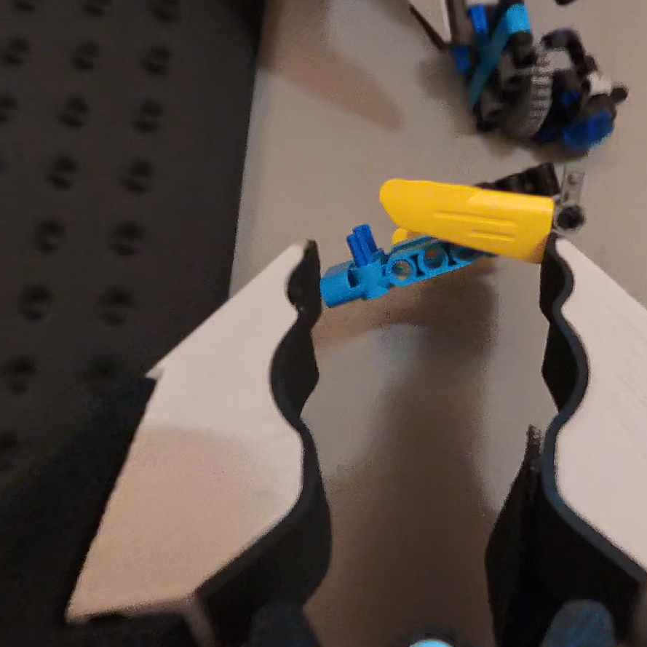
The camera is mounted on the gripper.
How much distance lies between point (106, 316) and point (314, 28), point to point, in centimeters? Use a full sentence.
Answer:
Going straight from point (106, 316) to point (314, 28) covers 12.7 cm.
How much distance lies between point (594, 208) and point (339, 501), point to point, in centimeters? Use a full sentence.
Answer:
Going straight from point (594, 208) to point (339, 501) covers 12.0 cm.
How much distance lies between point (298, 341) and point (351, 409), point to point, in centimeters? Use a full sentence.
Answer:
Going straight from point (298, 341) to point (351, 409) covers 8.3 cm.
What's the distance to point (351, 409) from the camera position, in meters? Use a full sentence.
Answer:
The distance between the lens and point (351, 409) is 0.182 m.
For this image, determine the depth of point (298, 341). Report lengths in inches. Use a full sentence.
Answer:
Looking through the camera, point (298, 341) is about 4.1 in away.
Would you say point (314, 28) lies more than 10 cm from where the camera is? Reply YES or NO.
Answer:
YES
